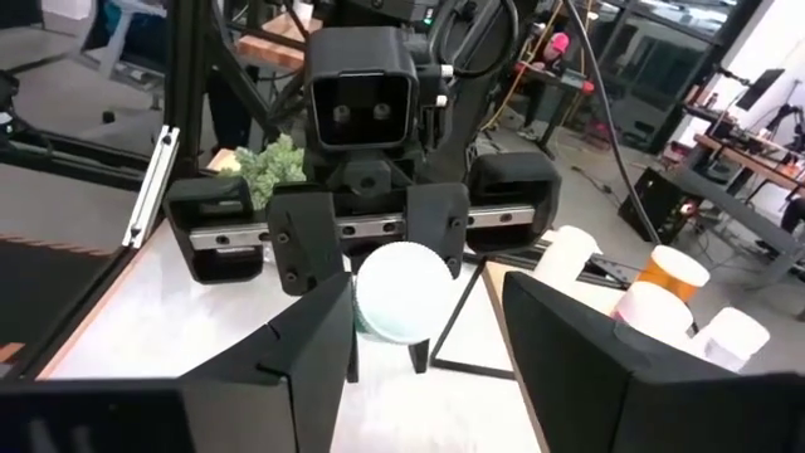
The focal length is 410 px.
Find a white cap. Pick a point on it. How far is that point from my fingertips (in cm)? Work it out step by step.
Where the fingertips would meet: at (439, 293), depth ≈ 10.9 cm
White cap: at (401, 292), depth ≈ 10.4 cm
Ahead = object depth - fingertip depth = 10.4 - 10.9 = -0.5 cm
Right of the fingertips ≈ -1.0 cm
Down from the fingertips ≈ -0.1 cm
Straight-line distance = sqrt(ahead^2 + right^2 + down^2) = sqrt((-0.5)^2 + (-1.0)^2 + (-0.1)^2) = 1.1 cm
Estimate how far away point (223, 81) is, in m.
0.516
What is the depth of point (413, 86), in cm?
17.4
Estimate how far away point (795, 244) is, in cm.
253.6
